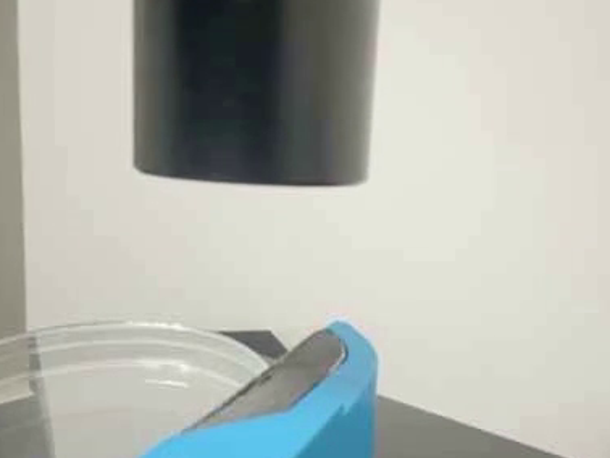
Query: How far does the camera sit from the surface at [257, 295]?
Result: 13.8 inches.
Query: How far away from the viewer does the surface at [439, 131] sit?
Result: 13.2 inches.
Query: How far does the camera sit from the surface at [554, 241]?
Result: 12.9 inches.
Query: How far from the camera would you say the surface at [551, 142] is?
Result: 12.8 inches.
